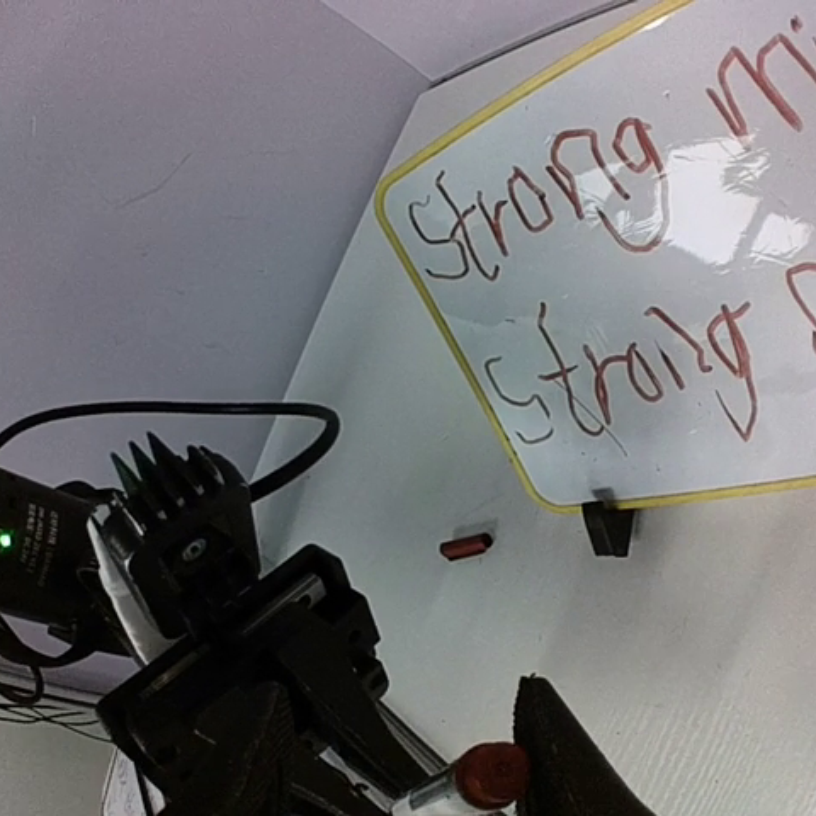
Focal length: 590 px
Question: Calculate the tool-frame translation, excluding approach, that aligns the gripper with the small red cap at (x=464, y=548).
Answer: right 0.041 m, then down 0.178 m

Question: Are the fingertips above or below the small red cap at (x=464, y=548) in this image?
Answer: below

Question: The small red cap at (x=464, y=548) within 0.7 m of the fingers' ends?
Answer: yep

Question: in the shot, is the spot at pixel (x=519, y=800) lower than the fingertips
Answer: yep

